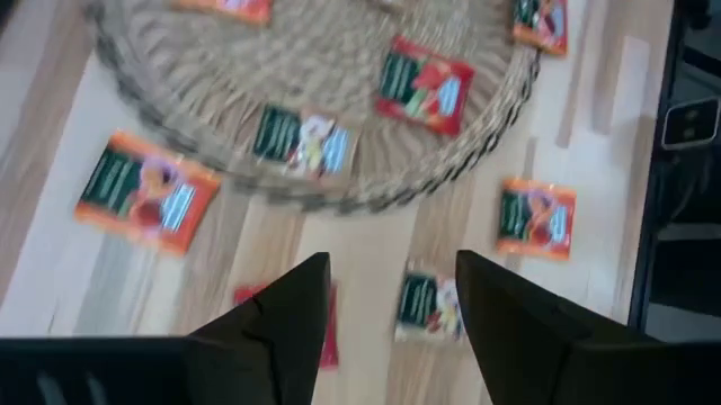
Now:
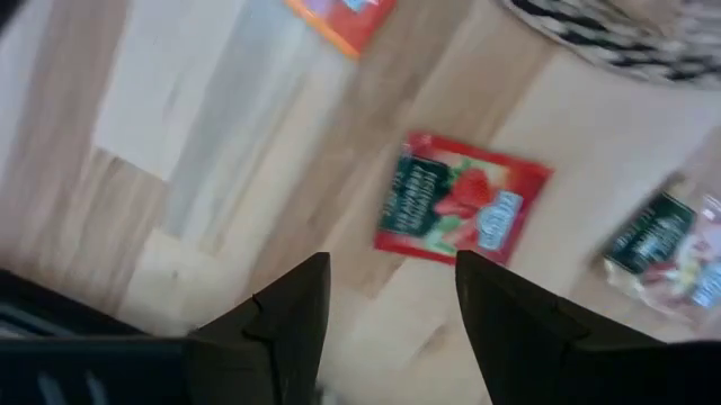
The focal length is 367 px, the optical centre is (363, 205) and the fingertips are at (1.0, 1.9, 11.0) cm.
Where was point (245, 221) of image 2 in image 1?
out of view
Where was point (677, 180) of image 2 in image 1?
[411, 261]
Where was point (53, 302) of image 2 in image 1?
out of view
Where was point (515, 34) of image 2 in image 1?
[278, 214]
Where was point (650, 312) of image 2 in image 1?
[447, 350]
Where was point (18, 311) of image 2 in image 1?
out of view
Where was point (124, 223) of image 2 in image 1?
out of view
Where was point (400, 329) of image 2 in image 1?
out of view
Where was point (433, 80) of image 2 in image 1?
[239, 253]
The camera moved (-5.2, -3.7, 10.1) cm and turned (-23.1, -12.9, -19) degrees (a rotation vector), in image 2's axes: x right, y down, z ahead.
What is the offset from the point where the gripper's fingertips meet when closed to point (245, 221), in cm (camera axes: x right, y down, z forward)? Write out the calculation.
In image 1: out of view, so can't triangulate
Depth by eye ≈ 19.6 cm
Right of the camera = (x − centre x) × depth / focal length = (245 − 363) × 19.6 / 367 = -6.3 cm
Down from the camera = (y − centre y) × depth / focal length = (221 − 205) × 19.6 / 367 = 0.9 cm
From the fingertips = (right, down, depth) − fingertips = (-6.3, 0.9, 19.6) − (1.0, 1.9, 11.0) = (-7.3, -1.0, 8.6) cm
Would closing now pinch that exact spot? no
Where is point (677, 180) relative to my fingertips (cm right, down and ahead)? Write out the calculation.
In image 1: (411, 261)
Lens distortion: small
Without the rotation = (411, 261) rotated by (23.1, 12.9, 19) degrees = (503, 140)
Parallax in x = 503 − 677 = -174 px
Pixels from centre = 503 − 363 = 140 px
Depth = (focal length × move right − pixels from centre × move ahead) / parallax = (367 × (-5.2) − 140 × 10.1) / (-174) = (-1908.4 − 1414) / (-174) = -3322.4 / (-174) = 19.1 cm
Right of the camera ≈ 16.7 cm
Down from the camera ≈ -1.3 cm
From the fingertips = (right, down, depth) − fingertips = (16.7, -1.3, 19.1) − (1.0, 1.9, 11.0) = (15.7, -3.2, 8.1) cm
Would closing now pinch that exact spot? no
